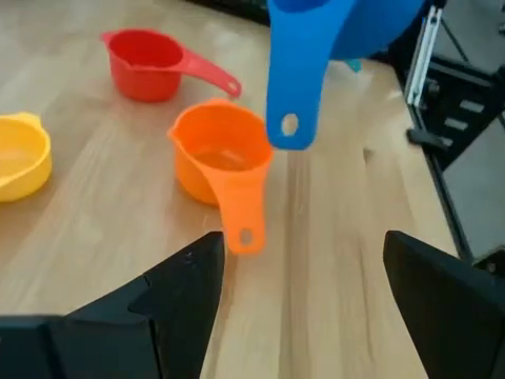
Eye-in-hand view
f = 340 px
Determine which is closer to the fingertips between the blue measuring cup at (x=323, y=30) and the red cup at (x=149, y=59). the blue measuring cup
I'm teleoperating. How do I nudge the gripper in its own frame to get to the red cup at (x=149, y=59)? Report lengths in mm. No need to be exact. left: 146 millimeters, up: 66 millimeters, forward: 302 millimeters
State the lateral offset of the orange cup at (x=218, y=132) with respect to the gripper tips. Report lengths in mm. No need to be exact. left: 61 millimeters
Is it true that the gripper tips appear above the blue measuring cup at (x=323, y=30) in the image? no
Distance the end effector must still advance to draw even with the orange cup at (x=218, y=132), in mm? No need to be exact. ~215 millimeters
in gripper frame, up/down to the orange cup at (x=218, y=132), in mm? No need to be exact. up: 1 millimeter
